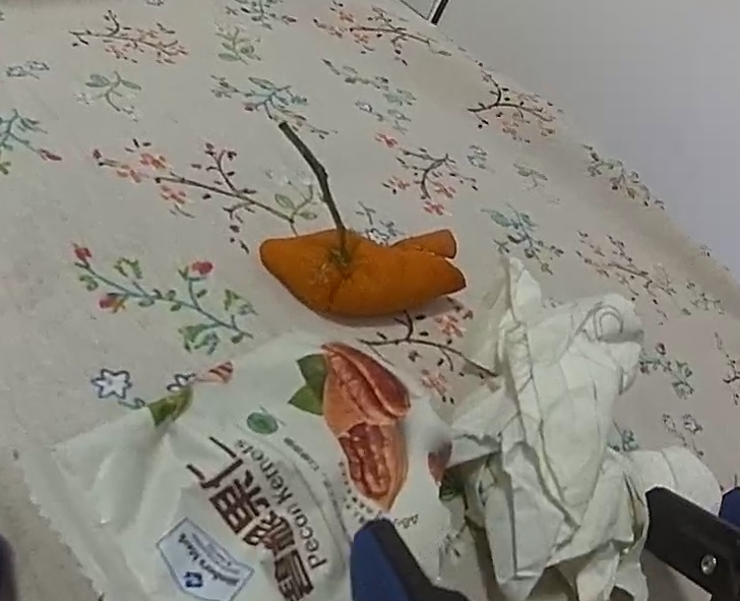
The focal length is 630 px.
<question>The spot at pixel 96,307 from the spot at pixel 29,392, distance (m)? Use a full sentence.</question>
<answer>The direct distance between the spot at pixel 96,307 and the spot at pixel 29,392 works out to 0.031 metres.</answer>
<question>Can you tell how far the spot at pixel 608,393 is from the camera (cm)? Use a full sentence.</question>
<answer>The spot at pixel 608,393 has a depth from the camera of 14.1 centimetres.</answer>
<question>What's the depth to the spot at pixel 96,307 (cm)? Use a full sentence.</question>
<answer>The z-distance from the camera to the spot at pixel 96,307 is 14.6 centimetres.</answer>
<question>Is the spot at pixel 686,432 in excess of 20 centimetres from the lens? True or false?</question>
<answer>true</answer>
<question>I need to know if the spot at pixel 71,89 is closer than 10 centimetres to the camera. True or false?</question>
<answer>false</answer>
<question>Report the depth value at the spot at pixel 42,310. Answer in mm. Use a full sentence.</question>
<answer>The spot at pixel 42,310 is at a depth of 138 millimetres.</answer>
